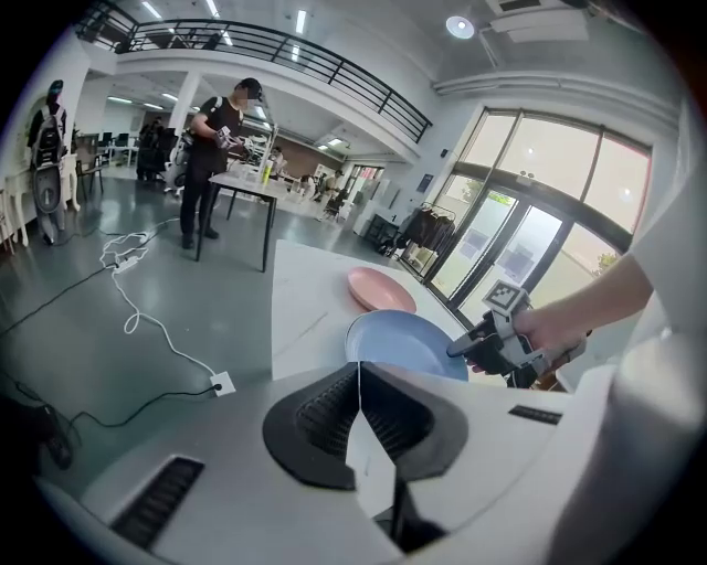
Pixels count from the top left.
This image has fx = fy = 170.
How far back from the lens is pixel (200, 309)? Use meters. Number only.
0.90
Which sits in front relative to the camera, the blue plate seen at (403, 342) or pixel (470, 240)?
blue plate seen at (403, 342)
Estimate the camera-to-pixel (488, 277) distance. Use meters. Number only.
2.42
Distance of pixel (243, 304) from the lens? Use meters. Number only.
1.13
